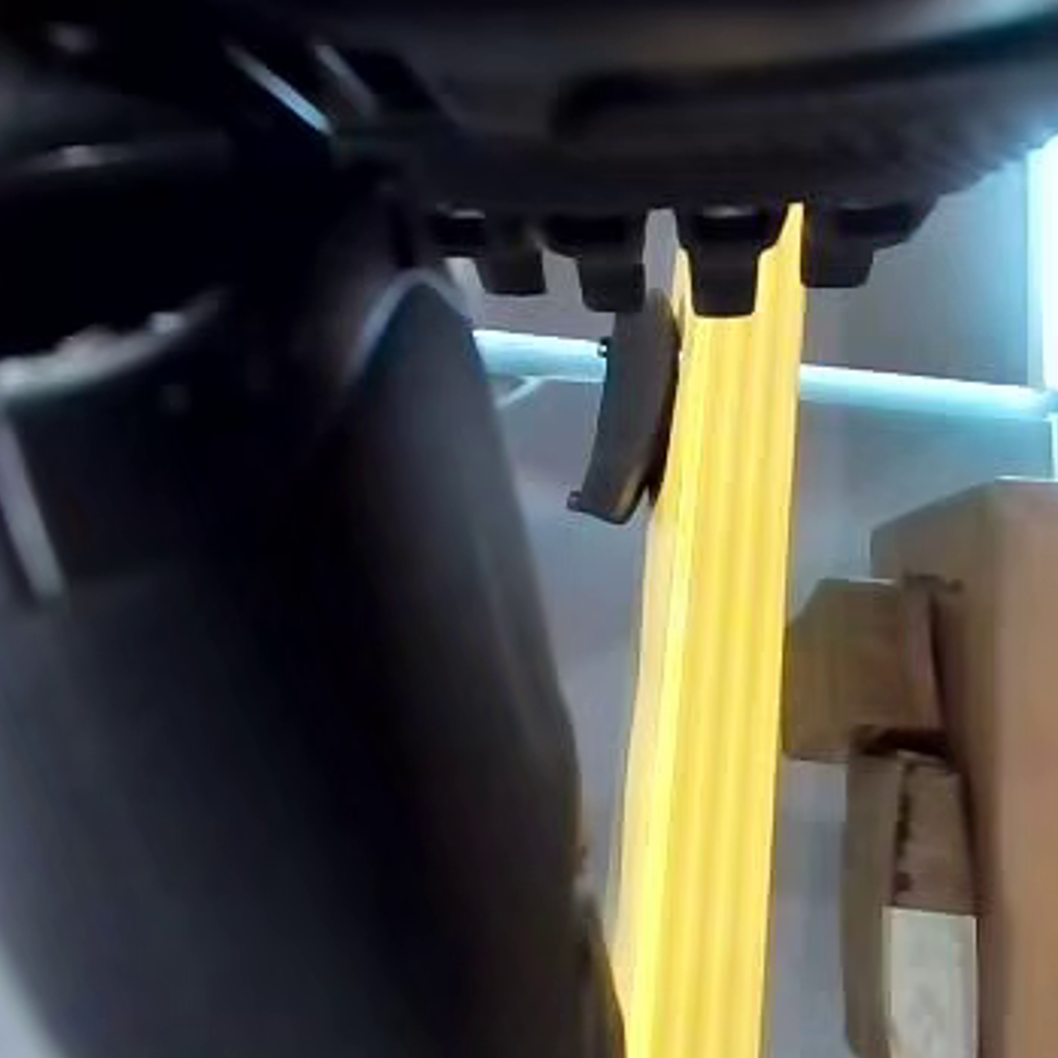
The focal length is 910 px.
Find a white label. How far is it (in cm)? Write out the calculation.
Location: (926, 944)
Edge pixels: (886, 998), (974, 998)
Span in the image = 974 − 886 = 88 px
Real span ≈ 5.2 cm
Depth = focal length × real span ÷ span in the image = 910 × 5.2 ÷ 88 = 53.8 cm
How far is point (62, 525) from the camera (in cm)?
4.9
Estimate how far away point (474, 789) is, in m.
0.071
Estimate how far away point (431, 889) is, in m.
0.068
